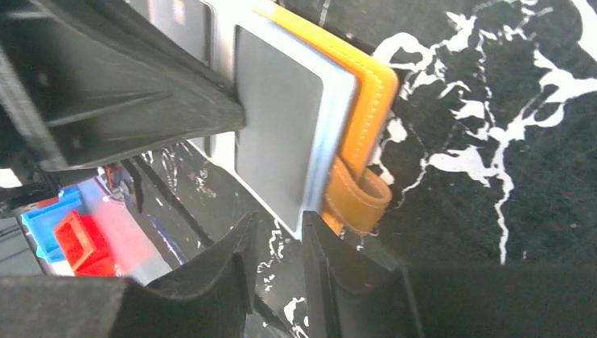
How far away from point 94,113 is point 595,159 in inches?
6.48

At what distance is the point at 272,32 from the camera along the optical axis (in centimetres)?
12.8

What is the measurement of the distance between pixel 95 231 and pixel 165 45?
750mm

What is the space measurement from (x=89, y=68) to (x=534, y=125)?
15.1 cm

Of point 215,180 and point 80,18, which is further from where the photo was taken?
point 215,180

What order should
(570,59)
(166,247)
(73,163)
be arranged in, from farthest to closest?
(166,247)
(73,163)
(570,59)

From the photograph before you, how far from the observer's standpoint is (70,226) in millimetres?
766

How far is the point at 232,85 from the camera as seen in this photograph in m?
0.16

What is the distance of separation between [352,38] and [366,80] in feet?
0.06

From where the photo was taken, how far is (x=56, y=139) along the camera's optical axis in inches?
5.33

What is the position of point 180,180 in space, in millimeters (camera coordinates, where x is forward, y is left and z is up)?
(286, 98, -10)

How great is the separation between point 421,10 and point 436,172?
0.05 m

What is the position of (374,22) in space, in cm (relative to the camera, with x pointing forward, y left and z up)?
(11.0, -2.4, 4.6)

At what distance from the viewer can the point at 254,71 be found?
0.468 feet

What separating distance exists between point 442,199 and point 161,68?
0.12 metres

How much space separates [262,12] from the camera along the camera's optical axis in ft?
0.45

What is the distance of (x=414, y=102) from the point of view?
0.367 feet

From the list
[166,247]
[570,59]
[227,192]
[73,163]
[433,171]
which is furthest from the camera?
[166,247]

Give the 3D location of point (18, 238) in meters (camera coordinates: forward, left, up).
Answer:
(2.190, 1.838, -0.457)

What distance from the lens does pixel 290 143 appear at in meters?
0.14

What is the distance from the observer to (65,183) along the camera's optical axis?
0.39 meters

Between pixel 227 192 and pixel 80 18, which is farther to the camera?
pixel 227 192

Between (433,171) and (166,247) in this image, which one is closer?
(433,171)
